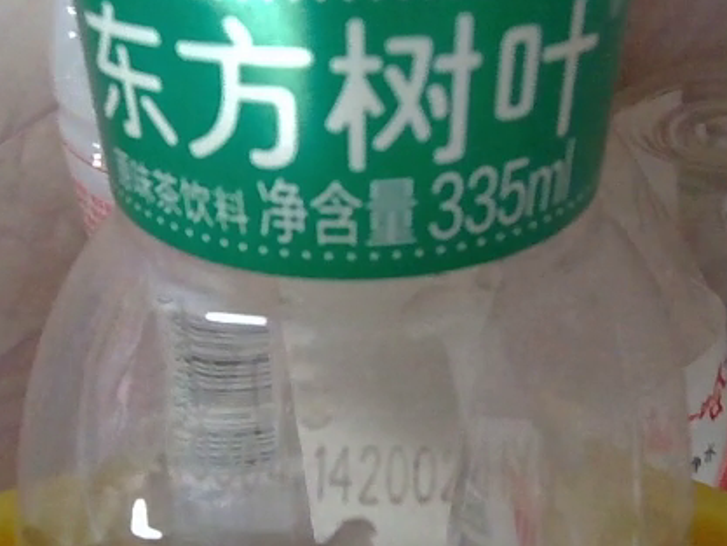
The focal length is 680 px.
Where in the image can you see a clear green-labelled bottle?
[351,117]

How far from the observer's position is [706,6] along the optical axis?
0.28 meters

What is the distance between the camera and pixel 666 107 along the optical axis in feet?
0.90

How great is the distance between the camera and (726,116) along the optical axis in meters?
0.27

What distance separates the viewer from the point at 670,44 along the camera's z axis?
0.910 ft
